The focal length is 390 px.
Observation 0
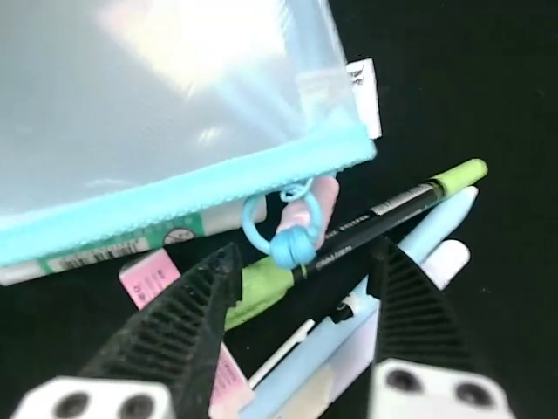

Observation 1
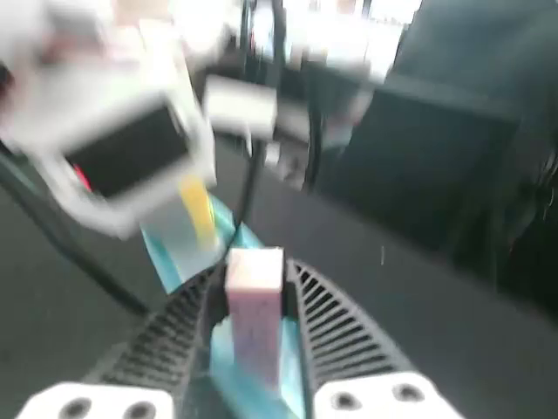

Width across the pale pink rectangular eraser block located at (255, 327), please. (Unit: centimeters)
approximately 1.6 centimetres
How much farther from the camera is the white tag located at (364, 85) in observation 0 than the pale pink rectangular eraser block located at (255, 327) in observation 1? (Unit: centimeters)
3.4 centimetres
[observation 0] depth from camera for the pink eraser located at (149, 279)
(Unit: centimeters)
approximately 12.3 centimetres
